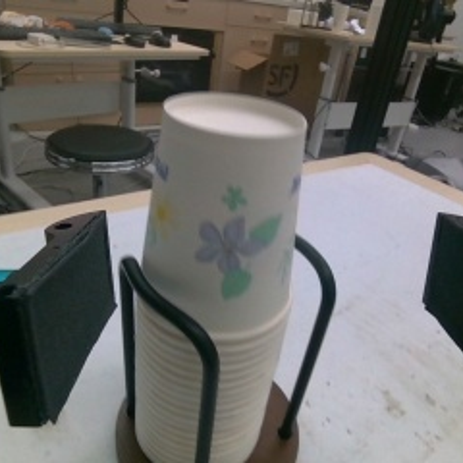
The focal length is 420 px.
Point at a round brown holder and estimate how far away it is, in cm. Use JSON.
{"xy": [278, 442], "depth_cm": 24.3}
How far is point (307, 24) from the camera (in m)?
2.308
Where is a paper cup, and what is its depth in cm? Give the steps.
Pixel: (218, 247)
Edges: (150, 205), (296, 221)
Apparent span = sqrt((296 - 150)^2 + (221 - 205)^2) = 147 px
Real span ≈ 5.6 cm
Depth = focal length * real span / apparent span = 420 * 5.6 / 147 = 16.0 cm
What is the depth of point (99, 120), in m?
2.270
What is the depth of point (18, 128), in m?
2.300
